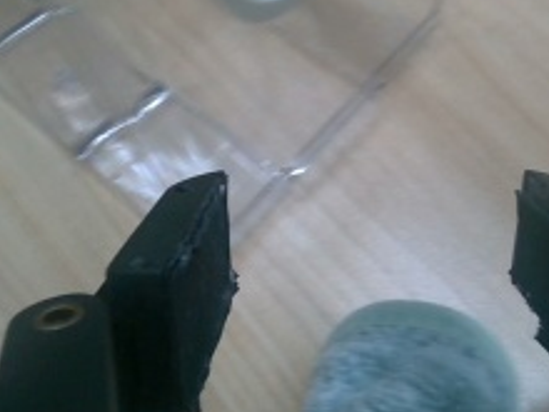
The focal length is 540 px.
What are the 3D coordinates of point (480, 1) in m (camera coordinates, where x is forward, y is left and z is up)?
(0.244, -0.098, 0.097)

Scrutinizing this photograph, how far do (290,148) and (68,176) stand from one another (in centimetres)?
9.1

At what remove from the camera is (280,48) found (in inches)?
9.65

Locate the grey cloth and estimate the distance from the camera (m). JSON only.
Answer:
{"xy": [410, 398], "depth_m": 0.123}

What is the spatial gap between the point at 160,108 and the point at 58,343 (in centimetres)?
18.6

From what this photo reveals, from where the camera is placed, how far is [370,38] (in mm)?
242

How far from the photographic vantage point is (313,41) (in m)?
0.245

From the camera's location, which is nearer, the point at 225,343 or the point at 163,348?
the point at 163,348

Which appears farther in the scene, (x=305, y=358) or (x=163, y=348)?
(x=305, y=358)

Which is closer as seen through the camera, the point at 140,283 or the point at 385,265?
the point at 140,283

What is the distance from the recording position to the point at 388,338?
133 mm

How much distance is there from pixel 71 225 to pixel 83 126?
0.152 feet

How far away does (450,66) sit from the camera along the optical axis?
230 millimetres

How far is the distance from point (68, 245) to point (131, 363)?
156 mm

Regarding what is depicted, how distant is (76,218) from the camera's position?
8.70 inches

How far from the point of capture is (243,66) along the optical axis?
24.3cm

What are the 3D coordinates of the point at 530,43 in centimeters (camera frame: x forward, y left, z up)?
(23.1, -11.5, 7.3)

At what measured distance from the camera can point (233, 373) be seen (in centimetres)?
18.8
